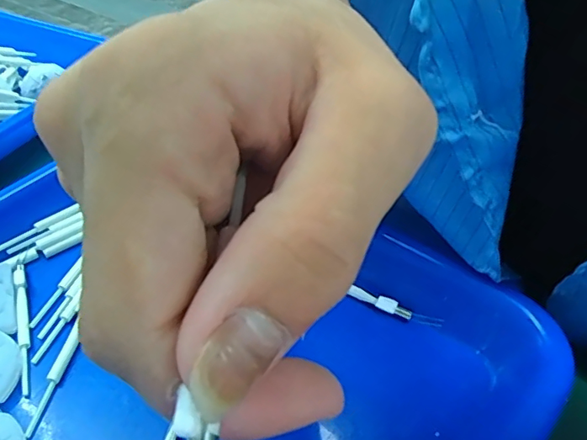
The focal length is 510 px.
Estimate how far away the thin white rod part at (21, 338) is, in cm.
22.8
